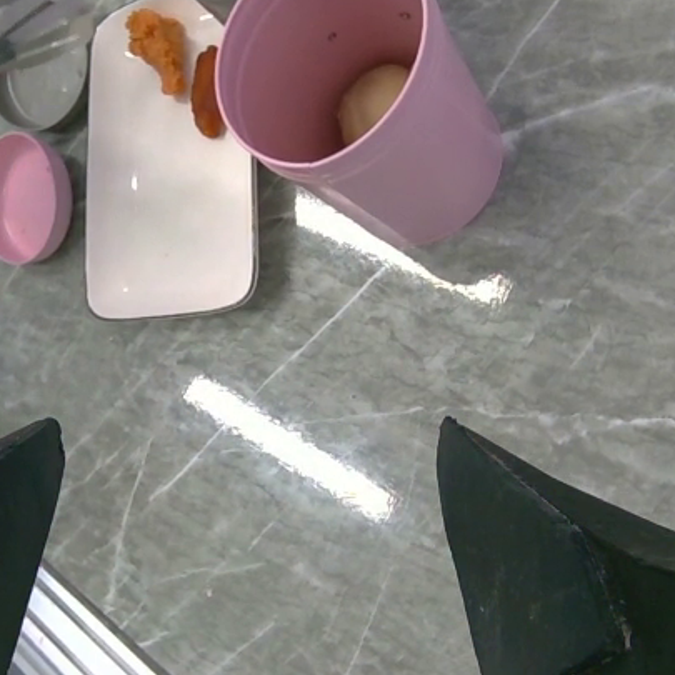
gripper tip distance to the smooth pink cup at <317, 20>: 27.4 cm
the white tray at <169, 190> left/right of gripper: left
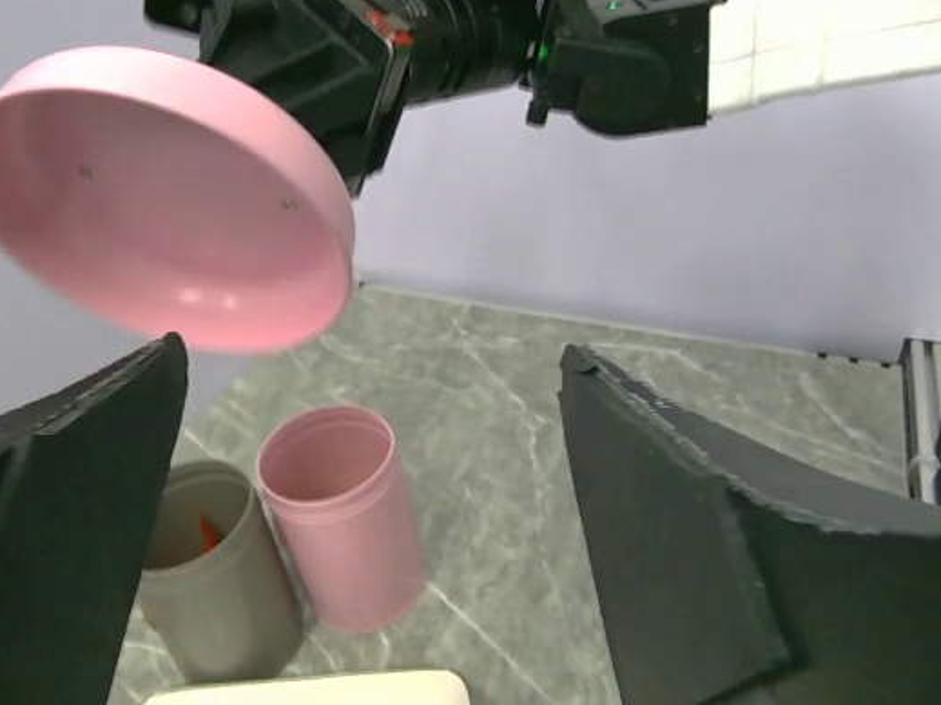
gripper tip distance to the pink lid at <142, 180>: 11.0 cm
